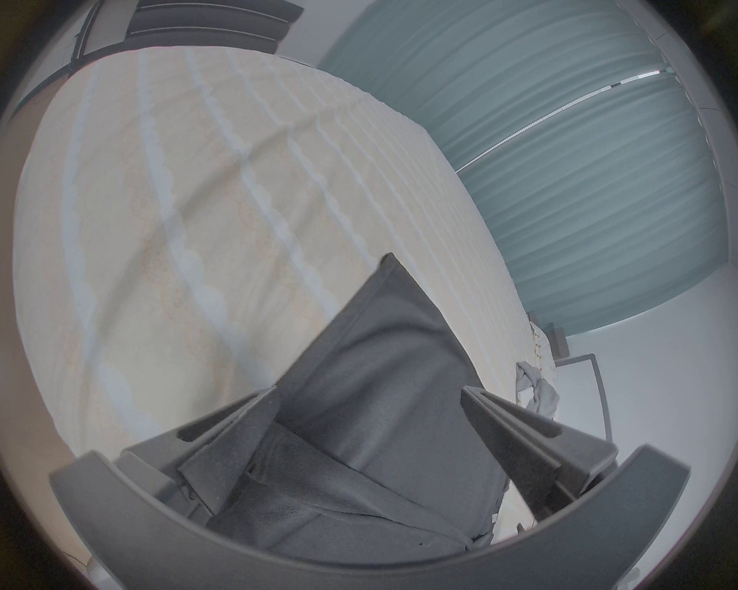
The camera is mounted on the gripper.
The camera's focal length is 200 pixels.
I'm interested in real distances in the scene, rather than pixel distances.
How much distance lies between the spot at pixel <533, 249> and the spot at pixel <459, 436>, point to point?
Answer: About 1551 mm
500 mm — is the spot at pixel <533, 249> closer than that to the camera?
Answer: Nope
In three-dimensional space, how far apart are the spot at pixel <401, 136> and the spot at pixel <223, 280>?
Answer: About 660 mm
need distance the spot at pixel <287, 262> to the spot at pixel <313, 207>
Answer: About 72 mm
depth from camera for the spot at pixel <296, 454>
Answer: About 99 mm
